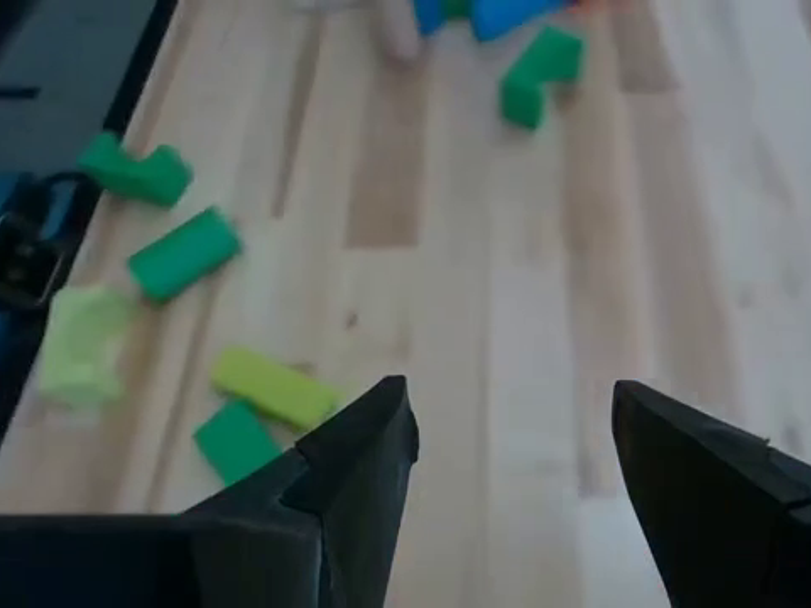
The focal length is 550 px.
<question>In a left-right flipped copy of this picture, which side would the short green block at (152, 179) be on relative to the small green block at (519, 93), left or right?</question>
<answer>right</answer>
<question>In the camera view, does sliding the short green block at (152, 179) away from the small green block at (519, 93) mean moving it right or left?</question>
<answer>left</answer>
